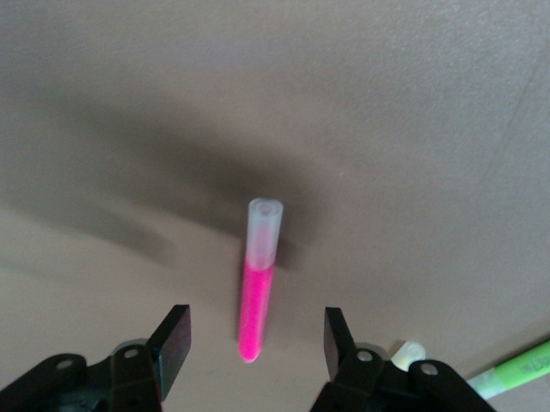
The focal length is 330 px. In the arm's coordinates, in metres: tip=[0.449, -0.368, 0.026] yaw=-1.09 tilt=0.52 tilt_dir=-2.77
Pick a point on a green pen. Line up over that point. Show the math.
Green pen: at (516, 367)
Going straight down, the gripper lands at: (261, 292)
Gap right in the picture ≈ 0.174 m
Gap up in the picture ≈ -0.080 m
Picture right, in the arm's axes = (cos(yaw), sin(yaw)) = (cos(-1.09), sin(-1.09)) = (0.462, -0.887)
Picture up, in the arm's axes = (-sin(yaw), cos(yaw)) = (0.887, 0.462)
Move = gap right * picture right + gap up * picture up = 0.174 * (0.462, -0.887) + (-0.080) * (0.887, 0.462) = (0.009, -0.191) m
Target = tip + move = (0.449, -0.368) + (0.009, -0.191) = (0.458, -0.559) m
Distance to move = sqrt(0.009^2 + (-0.191)^2) = 0.191 m
Lined up before moving (within 0.02 m)? 0.191 >= 0.02, so no
